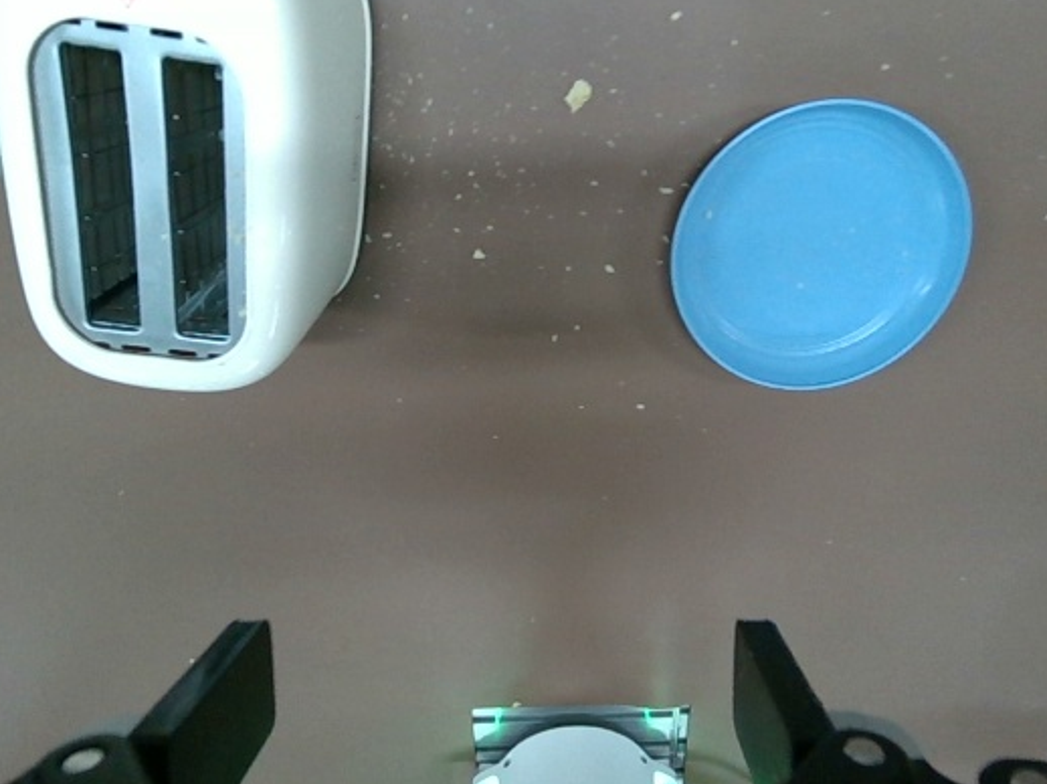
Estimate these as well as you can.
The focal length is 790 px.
**Question:** will need to grip the blue plate, how wide is it
Answer in cm. Just the number.
**Answer:** 19.7

**Question:** What's farther from the viewpoint: the blue plate or the white toaster?
**Answer:** blue plate

